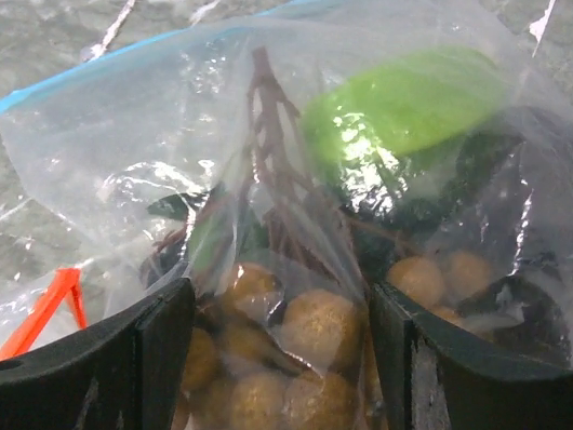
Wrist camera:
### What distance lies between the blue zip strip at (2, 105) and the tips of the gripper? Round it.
About 20 cm

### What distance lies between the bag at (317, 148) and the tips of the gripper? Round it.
About 6 cm

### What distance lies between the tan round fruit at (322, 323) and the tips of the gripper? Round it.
About 2 cm

